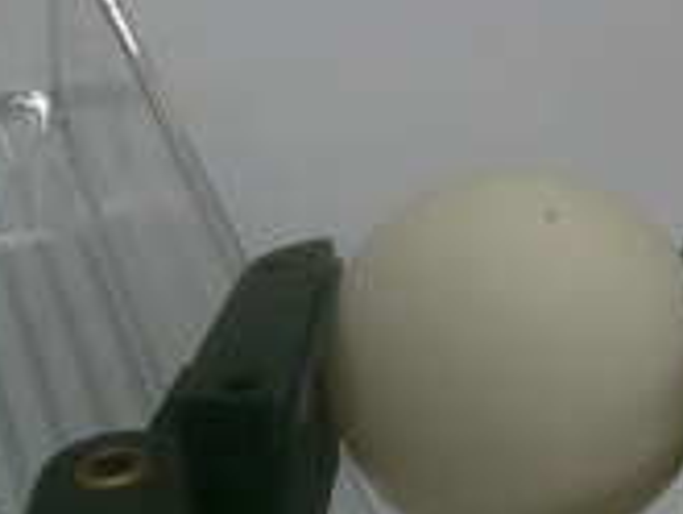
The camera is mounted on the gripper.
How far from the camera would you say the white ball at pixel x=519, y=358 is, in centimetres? roughly 6.6 centimetres
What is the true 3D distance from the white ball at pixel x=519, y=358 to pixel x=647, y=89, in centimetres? roughly 29.5 centimetres
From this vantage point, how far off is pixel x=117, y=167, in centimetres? roughly 21.8 centimetres
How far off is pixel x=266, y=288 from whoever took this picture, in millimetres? roughly 91 millimetres
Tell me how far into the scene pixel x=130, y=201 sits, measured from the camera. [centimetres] roughly 21.9 centimetres
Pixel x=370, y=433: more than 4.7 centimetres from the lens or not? yes
